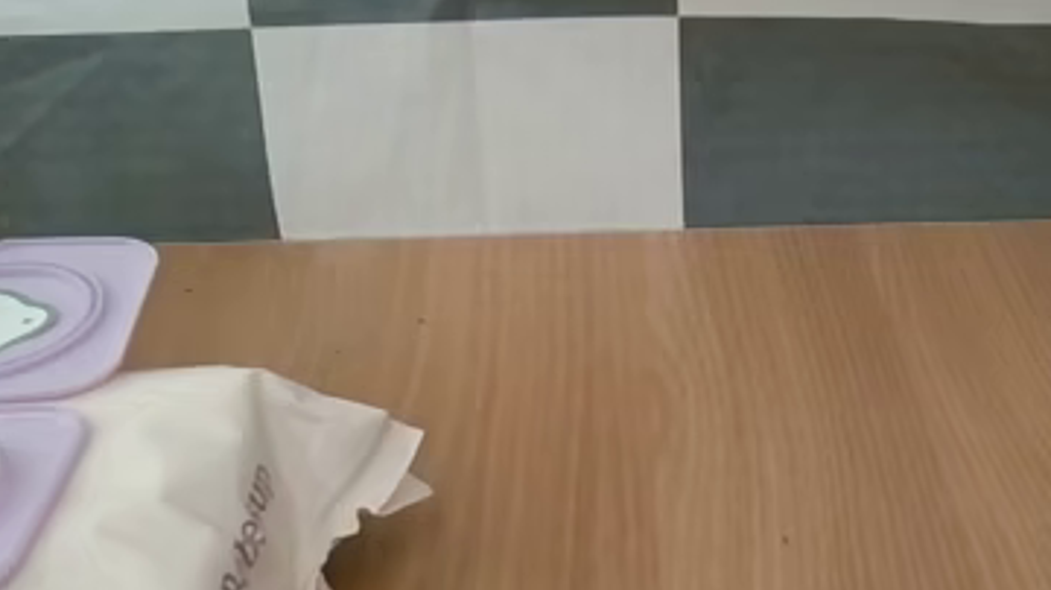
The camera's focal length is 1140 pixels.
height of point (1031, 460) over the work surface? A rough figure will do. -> Its height is 0.00 m.
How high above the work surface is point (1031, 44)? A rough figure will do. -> It's 0.07 m up.
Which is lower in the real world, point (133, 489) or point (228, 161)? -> It's point (228, 161).
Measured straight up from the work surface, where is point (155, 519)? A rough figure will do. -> It's 0.07 m up.
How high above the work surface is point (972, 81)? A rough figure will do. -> It's 0.06 m up.
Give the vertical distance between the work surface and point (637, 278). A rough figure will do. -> Its height is 0.00 m.
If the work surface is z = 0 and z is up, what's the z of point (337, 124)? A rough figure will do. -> It's 0.04 m up.
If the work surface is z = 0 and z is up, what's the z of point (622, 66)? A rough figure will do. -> It's 0.06 m up.
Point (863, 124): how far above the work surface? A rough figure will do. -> It's 0.04 m up.
